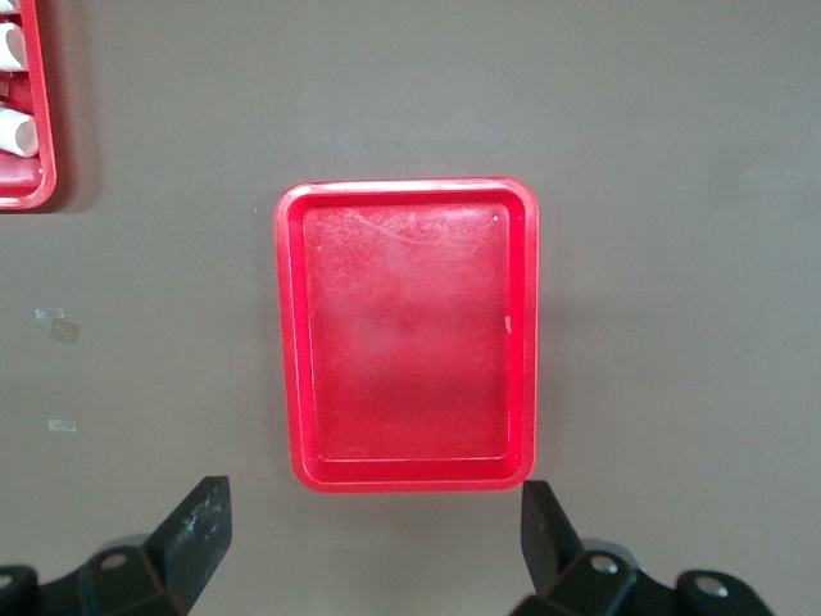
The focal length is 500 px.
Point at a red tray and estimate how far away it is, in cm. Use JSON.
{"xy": [408, 279], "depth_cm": 53.9}
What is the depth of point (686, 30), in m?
0.49
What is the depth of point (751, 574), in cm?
58.8
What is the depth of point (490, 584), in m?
0.60
